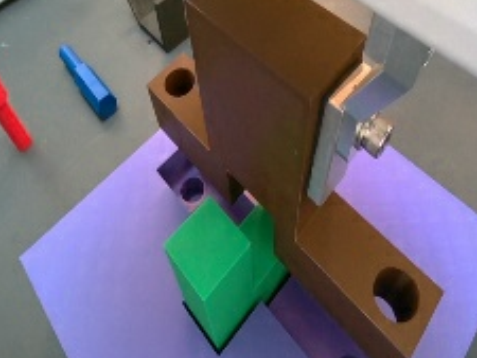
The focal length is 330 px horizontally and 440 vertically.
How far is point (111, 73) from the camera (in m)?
0.382
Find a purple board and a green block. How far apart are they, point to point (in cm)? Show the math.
Purple board: pixel (104, 280), depth ≈ 21.1 cm
Green block: pixel (210, 261), depth ≈ 15.3 cm
Difference across the image ≈ 7.6 cm
Depth difference = 21.1 - 15.3 = 5.8 cm
Total distance = √(difference across the image² + depth difference²) = √(7.6² + 5.8²) = 9.6 cm
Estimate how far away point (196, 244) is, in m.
0.158
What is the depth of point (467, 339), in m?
0.184
